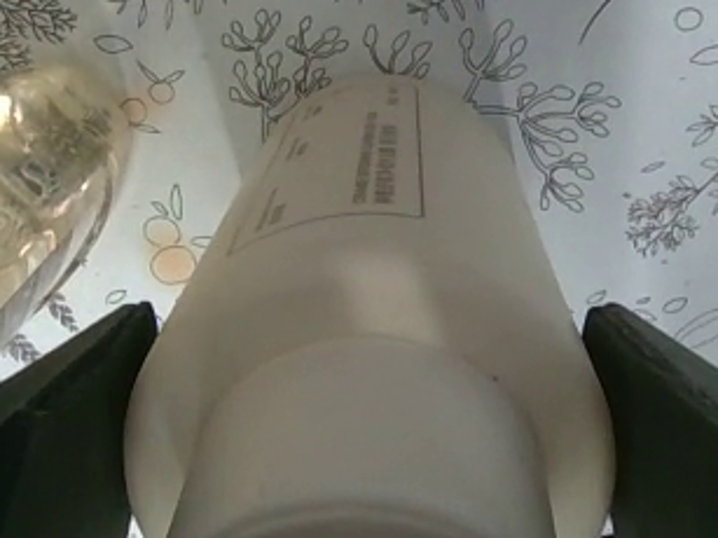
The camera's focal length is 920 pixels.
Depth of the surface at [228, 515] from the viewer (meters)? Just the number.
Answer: 0.089
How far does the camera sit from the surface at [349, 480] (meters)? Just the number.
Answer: 0.088
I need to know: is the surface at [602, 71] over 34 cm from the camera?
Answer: no
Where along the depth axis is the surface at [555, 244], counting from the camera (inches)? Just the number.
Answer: 9.5
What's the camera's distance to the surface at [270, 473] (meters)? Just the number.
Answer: 0.091
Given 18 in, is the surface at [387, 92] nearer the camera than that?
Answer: yes
